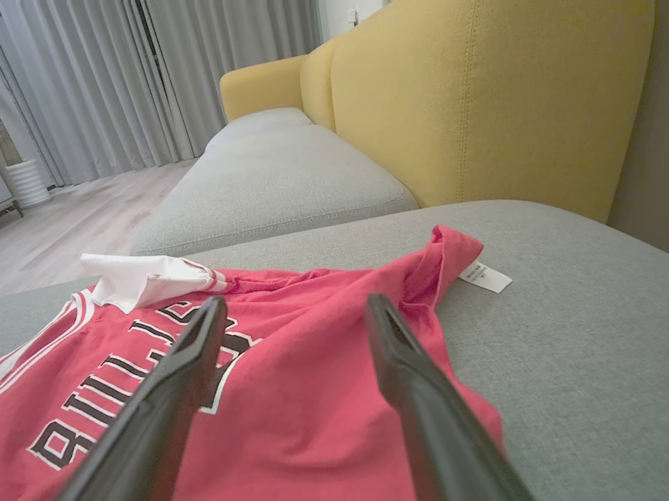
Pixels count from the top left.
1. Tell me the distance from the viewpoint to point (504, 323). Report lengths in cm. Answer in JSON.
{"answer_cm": 25.2}
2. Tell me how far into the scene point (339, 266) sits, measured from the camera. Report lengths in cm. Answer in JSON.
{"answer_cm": 34.0}
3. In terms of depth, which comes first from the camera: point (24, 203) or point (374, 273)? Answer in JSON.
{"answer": "point (374, 273)"}
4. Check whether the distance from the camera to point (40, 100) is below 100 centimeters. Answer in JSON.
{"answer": false}
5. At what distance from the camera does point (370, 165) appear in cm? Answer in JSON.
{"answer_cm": 80.7}
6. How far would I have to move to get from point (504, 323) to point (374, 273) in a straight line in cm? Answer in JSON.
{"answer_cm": 10.1}
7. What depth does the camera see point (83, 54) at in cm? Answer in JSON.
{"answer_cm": 289.2}
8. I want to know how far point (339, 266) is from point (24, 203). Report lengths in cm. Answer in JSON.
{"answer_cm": 338.9}
